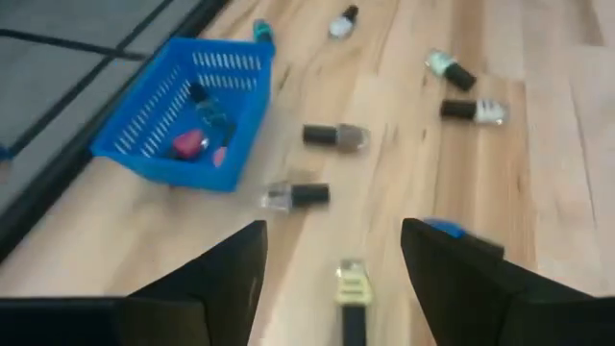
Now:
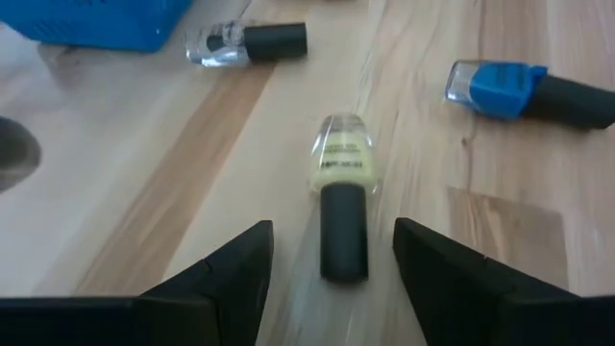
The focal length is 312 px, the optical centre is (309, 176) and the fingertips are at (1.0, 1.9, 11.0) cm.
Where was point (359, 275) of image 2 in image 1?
out of view
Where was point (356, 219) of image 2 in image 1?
[360, 330]
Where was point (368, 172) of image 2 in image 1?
[366, 296]
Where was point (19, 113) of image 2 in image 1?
[150, 240]
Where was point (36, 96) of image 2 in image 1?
[158, 227]
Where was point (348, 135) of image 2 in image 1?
[356, 271]
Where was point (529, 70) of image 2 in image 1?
[458, 231]
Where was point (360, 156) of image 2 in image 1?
[362, 287]
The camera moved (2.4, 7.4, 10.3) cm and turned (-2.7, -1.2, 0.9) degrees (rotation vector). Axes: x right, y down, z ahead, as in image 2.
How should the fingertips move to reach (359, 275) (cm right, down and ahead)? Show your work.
In image 1: out of view, so can't triangulate
Estimated depth ~ 10.1 cm
Right of the camera = (x - centre x) * depth / focal length = (359 - 309) * 10.1 / 312 = 1.6 cm
Down from the camera = (y - centre y) * depth / focal length = (275 - 176) * 10.1 / 312 = 3.2 cm
From the fingertips = (right, down, depth) - fingertips = (1.6, 3.2, 10.1) - (1.0, 1.9, 11.0) = (0.6, 1.3, -0.9) cm
Between the fingers? yes
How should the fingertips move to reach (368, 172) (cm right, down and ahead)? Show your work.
In image 1: (366, 296)
Lens distortion: small
With the camera's turn undone = (366, 296) rotated by (2.7, 1.2, -0.9) degrees = (374, 279)
Shift in y = 279 - 172 = 107 px
Pixels from centre = 279 - 176 = 103 px
Depth = (focal length * move down - pixels from centre * move ahead) / shift = (312 * 7.4 - 103 * 10.3) / 107 = (2308.8 - 1060.9) / 107 = 1247.9 / 107 = 11.7 cm
Right of the camera = (x - centre x) * depth / focal length = (368 - 309) * 11.7 / 312 = 2.2 cm
Down from the camera = (y - centre y) * depth / focal length = (172 - 176) * 11.7 / 312 = -0.1 cm
From the fingertips = (right, down, depth) - fingertips = (2.2, -0.1, 11.7) - (1.0, 1.9, 11.0) = (1.2, -2.0, 0.7) cm
Between the fingers? maybe
